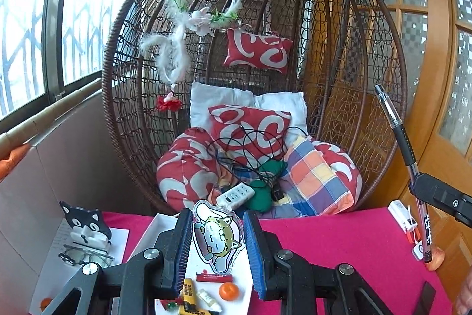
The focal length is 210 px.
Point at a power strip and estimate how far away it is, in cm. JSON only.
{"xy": [236, 197], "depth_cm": 59.1}
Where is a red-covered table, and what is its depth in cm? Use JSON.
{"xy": [337, 249], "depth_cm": 47.5}
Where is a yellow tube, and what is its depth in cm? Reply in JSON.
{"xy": [198, 312], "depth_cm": 32.3}
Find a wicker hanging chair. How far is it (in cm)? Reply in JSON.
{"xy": [253, 82], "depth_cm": 98.7}
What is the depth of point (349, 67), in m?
0.829
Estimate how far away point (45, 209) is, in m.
0.358
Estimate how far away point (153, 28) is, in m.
0.525
